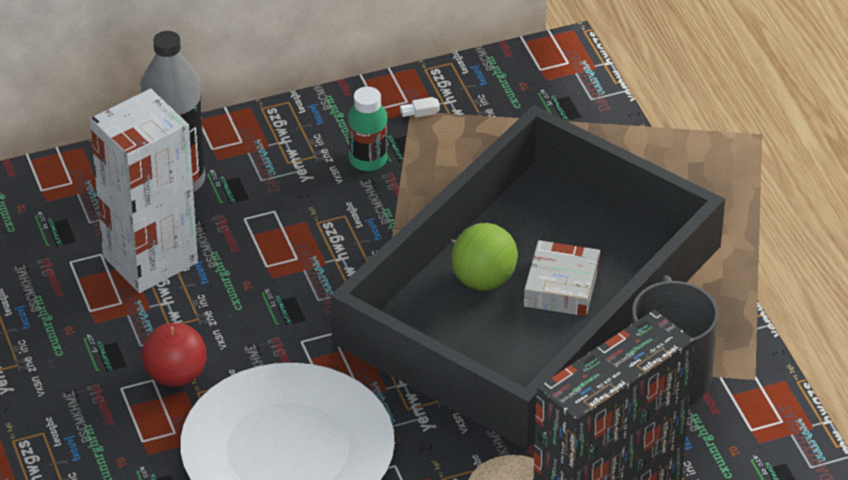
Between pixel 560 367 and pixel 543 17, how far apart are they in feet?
2.680

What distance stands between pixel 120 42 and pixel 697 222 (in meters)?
0.773

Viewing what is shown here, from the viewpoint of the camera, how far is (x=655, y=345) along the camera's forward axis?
10.451 ft

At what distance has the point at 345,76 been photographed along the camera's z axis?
402.6 centimetres

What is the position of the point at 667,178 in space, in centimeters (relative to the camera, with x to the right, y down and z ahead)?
(27.2, -6.9, 358.2)

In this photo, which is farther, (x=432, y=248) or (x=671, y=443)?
(x=432, y=248)

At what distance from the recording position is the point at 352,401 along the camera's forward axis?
3426 millimetres

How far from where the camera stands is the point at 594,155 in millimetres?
3632

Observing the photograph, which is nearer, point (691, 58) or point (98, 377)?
point (98, 377)

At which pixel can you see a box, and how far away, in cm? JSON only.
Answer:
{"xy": [144, 189], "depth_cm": 345.9}

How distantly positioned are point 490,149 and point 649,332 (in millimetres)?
483

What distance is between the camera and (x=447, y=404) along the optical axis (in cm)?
343.5

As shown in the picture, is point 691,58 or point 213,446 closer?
point 213,446

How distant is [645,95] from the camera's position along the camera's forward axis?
4971 mm

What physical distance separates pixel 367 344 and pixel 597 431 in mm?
390

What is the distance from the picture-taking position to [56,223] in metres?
3.635

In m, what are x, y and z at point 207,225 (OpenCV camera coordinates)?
(-0.245, -0.016, 3.634)

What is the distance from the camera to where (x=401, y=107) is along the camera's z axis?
12.326ft
